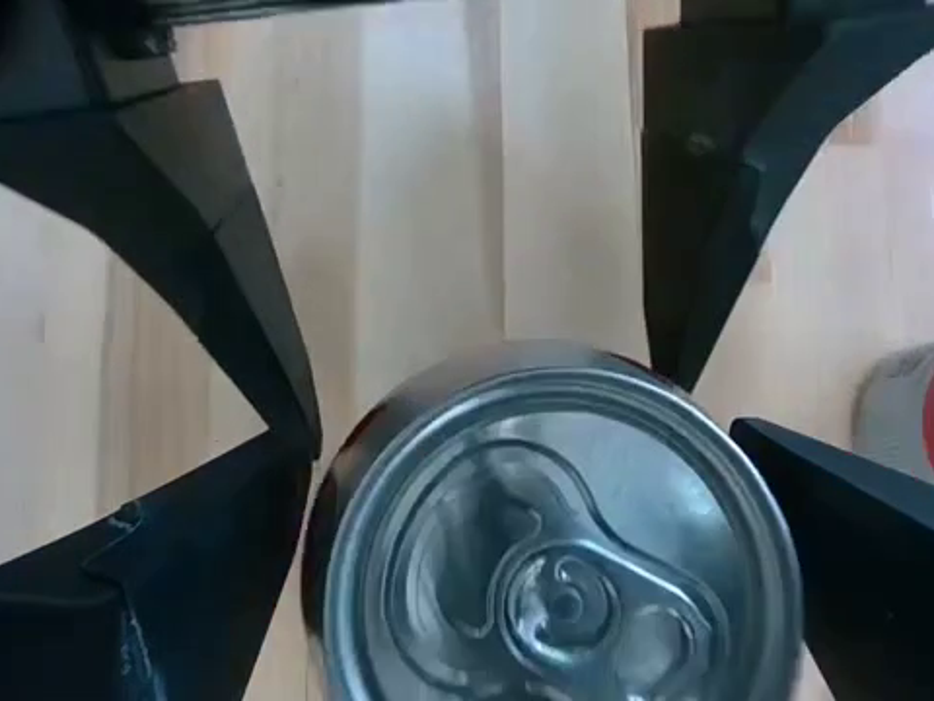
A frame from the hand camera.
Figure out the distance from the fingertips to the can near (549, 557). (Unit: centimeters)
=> 3.1cm
